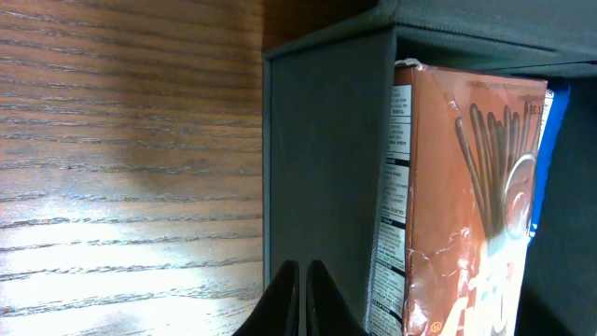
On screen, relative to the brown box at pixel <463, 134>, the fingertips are lower.
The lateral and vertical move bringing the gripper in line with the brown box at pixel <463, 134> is 4.5 centimeters to the right and 4.5 centimeters up.
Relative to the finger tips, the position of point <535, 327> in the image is lower.
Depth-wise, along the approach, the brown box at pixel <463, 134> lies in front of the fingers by 0.6 centimeters.
